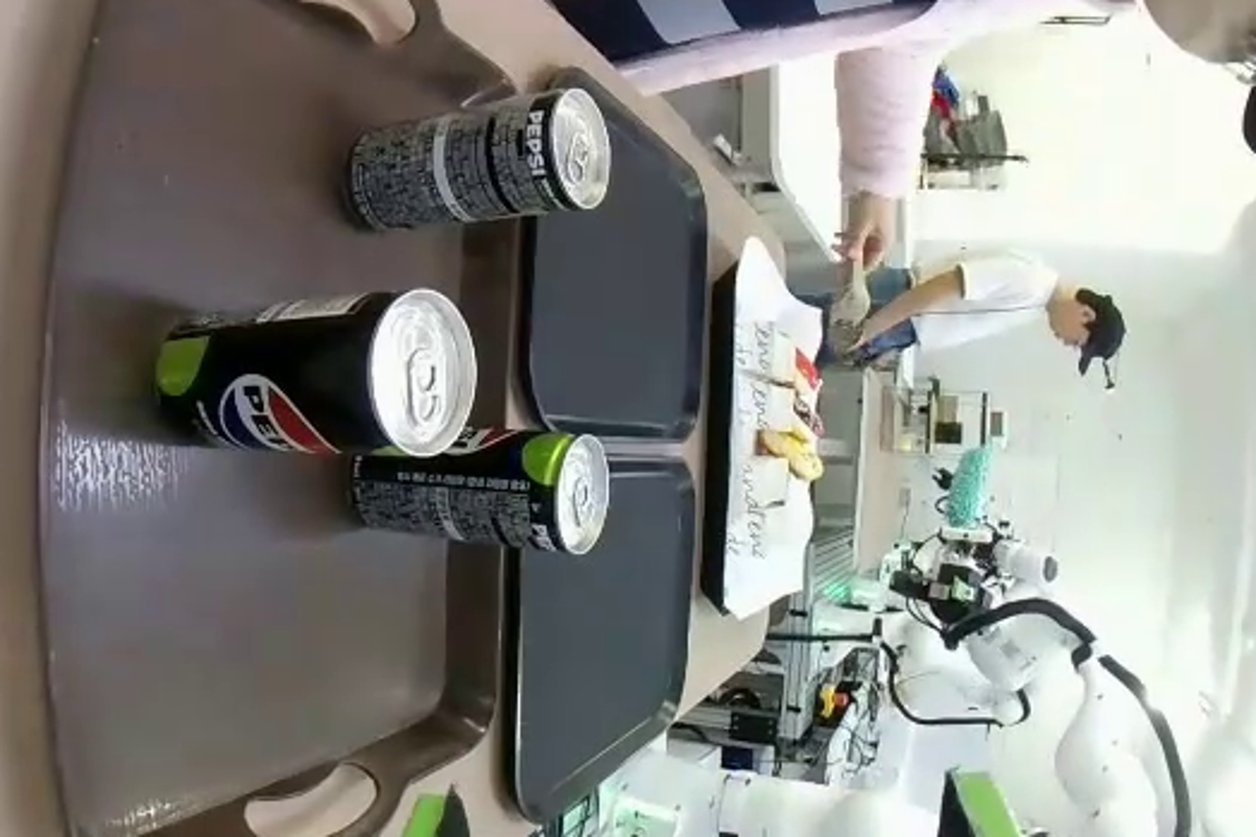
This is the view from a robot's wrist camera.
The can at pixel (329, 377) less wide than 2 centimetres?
no
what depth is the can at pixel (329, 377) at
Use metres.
~0.269 metres
